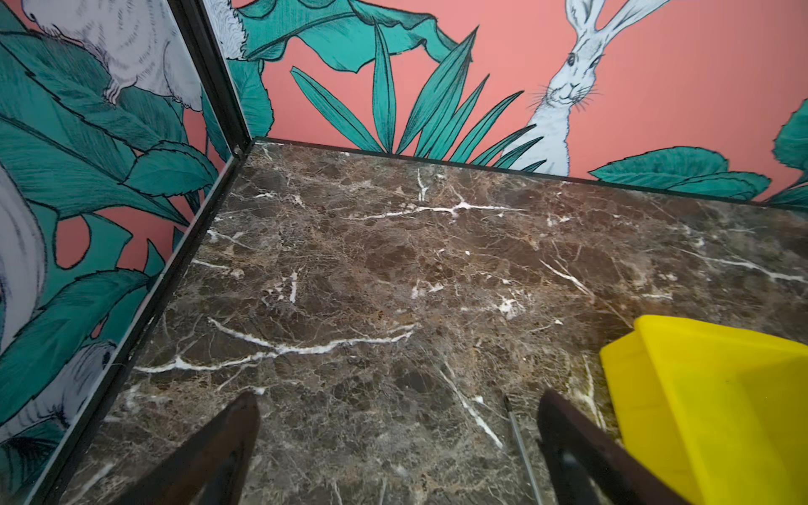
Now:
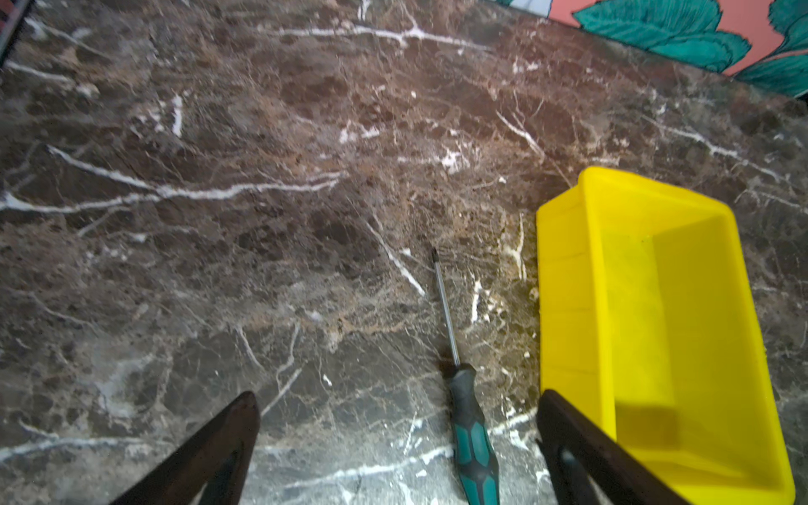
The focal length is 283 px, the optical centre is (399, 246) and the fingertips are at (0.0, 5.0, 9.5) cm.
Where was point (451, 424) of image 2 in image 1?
out of view
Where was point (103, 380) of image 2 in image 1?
out of view
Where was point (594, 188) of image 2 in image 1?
[653, 336]
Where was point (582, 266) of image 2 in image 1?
[664, 418]
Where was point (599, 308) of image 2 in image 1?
[697, 470]
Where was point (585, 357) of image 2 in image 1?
out of view
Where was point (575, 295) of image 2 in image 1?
[666, 453]
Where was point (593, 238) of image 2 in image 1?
[667, 390]
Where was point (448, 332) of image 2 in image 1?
[534, 493]
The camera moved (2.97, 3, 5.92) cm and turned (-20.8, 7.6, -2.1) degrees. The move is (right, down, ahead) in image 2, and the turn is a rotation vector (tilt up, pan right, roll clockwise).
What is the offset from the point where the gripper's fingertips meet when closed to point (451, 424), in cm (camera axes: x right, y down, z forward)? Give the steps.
Same point in image 1: out of view, so can't triangulate
Depth by eye: about 23.5 cm
Right of the camera: about 4.4 cm
Down from the camera: about 13.8 cm
Offset = (right, down, depth) - fingertips = (4.4, 13.8, 23.5) - (0.0, 5.0, 9.5) = (4.4, 8.8, 14.0) cm
Between the fingers? no
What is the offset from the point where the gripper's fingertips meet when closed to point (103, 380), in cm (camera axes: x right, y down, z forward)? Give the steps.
Same point in image 1: out of view, so can't triangulate
Depth by eye: about 19.7 cm
Right of the camera: about -20.6 cm
Down from the camera: about 8.8 cm
Offset = (right, down, depth) - fingertips = (-20.6, 8.8, 19.7) - (0.0, 5.0, 9.5) = (-20.6, 3.8, 10.2) cm
Between the fingers? no
